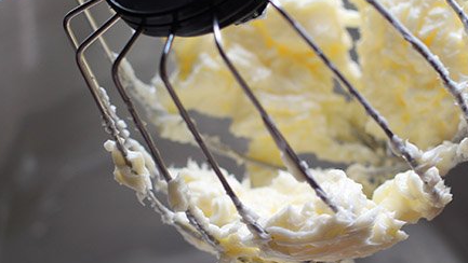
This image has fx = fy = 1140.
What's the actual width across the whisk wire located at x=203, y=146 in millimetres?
2 millimeters
